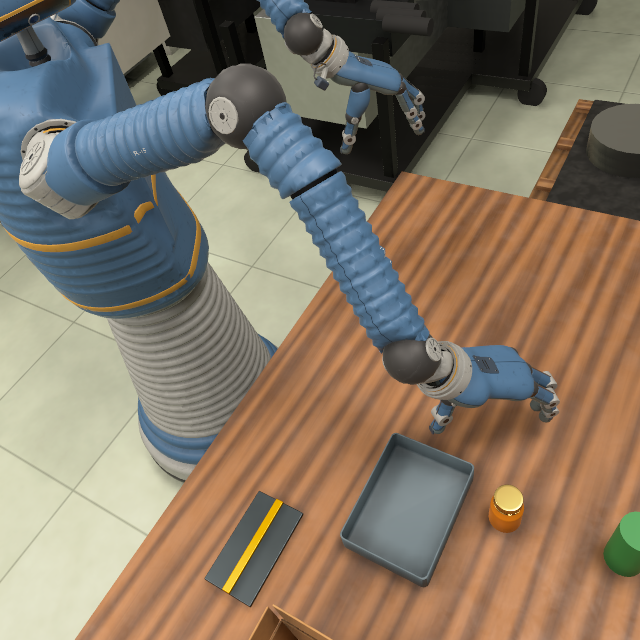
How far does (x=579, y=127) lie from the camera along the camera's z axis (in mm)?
2879

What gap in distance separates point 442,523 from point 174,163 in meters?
0.75

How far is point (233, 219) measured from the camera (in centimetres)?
299.8

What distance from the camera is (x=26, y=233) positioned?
1247 mm

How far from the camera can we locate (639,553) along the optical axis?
867mm

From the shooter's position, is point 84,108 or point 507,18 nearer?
point 84,108

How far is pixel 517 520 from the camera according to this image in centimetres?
98.1

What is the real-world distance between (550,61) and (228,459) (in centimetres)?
321.7

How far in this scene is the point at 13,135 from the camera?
106.7 cm

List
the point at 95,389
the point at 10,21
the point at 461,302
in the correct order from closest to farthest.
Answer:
the point at 10,21
the point at 461,302
the point at 95,389

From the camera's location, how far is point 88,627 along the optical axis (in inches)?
40.73

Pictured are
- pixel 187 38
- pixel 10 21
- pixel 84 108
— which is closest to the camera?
pixel 10 21

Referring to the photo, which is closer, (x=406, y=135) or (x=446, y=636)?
(x=446, y=636)

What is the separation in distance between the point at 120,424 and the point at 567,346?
1.73 meters

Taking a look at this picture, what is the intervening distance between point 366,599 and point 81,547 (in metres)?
1.41

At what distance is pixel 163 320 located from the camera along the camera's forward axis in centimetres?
158.5

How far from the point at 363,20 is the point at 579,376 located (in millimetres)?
1717

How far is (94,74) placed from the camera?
4.140 feet

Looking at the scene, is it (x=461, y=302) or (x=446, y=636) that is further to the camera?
(x=461, y=302)

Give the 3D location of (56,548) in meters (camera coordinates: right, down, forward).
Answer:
(-0.903, 0.783, 2.047)

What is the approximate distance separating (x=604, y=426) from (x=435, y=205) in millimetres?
711

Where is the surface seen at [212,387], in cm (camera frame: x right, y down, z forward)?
(-32.3, 20.3, 179.4)

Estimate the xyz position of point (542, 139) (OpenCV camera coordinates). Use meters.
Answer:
(1.117, -0.906, 3.000)
